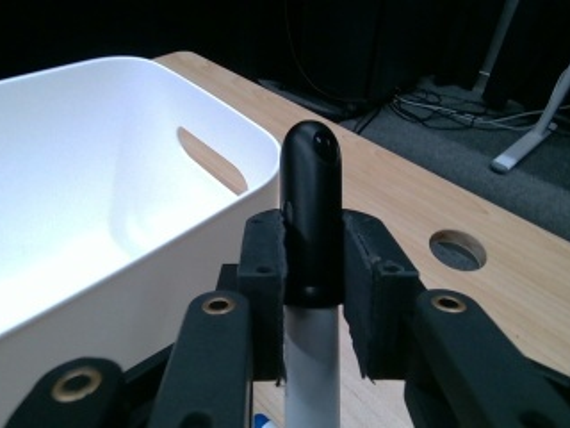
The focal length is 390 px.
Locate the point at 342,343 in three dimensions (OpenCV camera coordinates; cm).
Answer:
(4.1, 9.2, 27.7)

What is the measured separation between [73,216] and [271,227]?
0.27 meters

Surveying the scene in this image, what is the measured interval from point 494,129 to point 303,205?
76.15 inches

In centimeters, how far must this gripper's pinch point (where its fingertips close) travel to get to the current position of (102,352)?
10.2

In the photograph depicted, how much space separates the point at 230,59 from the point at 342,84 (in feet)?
1.60

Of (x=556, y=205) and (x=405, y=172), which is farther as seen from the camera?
(x=556, y=205)

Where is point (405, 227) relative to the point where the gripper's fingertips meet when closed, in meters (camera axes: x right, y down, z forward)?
(0.106, 0.006, 0.252)

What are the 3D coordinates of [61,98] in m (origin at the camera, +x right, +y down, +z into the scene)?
(-0.149, -0.077, 0.254)

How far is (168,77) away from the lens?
25.0cm

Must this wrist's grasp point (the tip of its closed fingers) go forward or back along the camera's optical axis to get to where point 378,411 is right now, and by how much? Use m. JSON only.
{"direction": "forward", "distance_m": 0.131}

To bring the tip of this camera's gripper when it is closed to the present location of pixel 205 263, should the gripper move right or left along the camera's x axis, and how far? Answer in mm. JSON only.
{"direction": "left", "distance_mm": 42}

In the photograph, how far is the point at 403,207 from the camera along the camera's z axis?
0.38 metres

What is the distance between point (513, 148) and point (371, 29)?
2.444ft

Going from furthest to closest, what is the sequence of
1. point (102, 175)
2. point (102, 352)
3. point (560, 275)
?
point (560, 275) → point (102, 175) → point (102, 352)

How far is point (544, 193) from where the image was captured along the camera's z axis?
1.43 m

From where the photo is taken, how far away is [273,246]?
83 mm

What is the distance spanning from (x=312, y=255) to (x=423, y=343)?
0.04 metres

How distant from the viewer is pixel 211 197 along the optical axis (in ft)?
0.91

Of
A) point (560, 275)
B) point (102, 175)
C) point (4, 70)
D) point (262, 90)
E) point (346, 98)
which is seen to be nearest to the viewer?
point (102, 175)

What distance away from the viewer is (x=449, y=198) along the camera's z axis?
397mm

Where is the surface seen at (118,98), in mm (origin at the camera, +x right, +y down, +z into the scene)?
(-120, -83, 275)

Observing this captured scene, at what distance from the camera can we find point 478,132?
172.6 cm

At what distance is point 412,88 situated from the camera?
197.6 cm

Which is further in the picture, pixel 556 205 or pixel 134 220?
pixel 556 205

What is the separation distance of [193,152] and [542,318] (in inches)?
11.62

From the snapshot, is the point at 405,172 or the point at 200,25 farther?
the point at 200,25

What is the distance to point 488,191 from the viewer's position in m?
1.43
